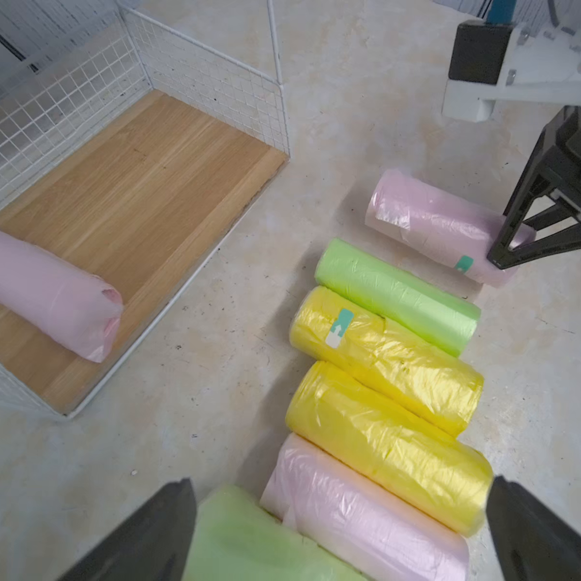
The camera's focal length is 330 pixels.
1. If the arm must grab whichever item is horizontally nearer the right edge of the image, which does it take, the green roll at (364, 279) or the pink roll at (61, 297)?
The green roll
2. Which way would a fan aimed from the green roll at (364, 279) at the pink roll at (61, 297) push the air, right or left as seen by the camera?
Left
